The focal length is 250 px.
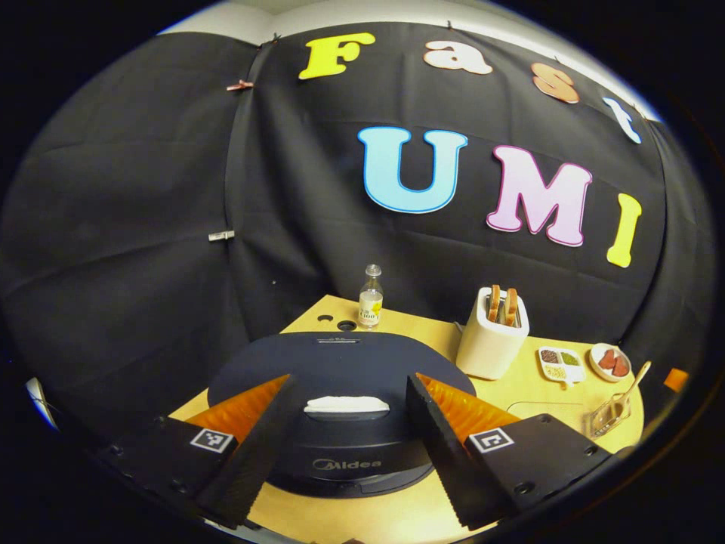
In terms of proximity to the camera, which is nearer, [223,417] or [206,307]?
[223,417]

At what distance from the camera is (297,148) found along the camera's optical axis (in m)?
0.701

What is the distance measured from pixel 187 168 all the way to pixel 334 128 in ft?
1.693

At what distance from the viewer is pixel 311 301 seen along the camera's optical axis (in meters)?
0.873

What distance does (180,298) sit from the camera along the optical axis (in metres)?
0.655

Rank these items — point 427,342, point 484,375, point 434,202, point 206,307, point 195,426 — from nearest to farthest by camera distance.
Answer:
1. point 195,426
2. point 484,375
3. point 427,342
4. point 434,202
5. point 206,307

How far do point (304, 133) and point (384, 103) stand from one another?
0.971ft

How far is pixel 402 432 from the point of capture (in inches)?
4.21

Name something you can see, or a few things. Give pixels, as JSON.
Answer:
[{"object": "white button", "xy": [346, 404]}, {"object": "dark rice cooker", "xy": [338, 363]}]

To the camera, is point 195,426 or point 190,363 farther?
point 190,363

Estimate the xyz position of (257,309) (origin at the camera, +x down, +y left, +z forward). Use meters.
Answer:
(0.170, 0.421, 0.898)

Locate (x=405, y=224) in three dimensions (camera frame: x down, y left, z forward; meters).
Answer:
(-0.162, -0.129, 0.708)

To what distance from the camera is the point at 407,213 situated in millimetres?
695

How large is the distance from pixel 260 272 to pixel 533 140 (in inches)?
42.61

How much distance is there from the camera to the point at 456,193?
0.632 m

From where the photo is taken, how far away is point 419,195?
0.667m

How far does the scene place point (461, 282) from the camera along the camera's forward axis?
0.711 m

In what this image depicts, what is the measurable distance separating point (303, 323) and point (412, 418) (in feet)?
1.886
